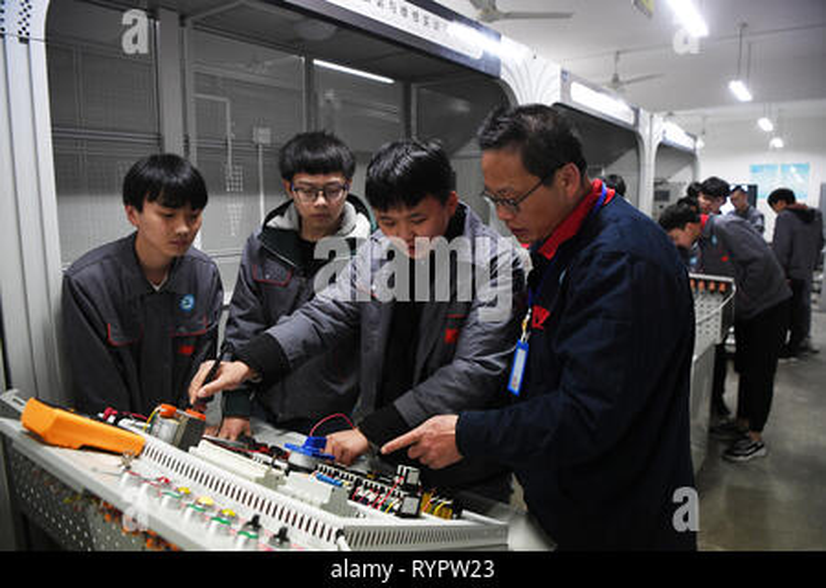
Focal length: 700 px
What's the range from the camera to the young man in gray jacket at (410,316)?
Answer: roughly 5.4 ft
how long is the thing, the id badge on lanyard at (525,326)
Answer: roughly 1.5 ft
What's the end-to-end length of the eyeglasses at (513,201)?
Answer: roughly 0.5 ft
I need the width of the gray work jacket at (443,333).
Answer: roughly 1.8 ft
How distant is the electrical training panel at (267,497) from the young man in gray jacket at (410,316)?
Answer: roughly 2.0 ft
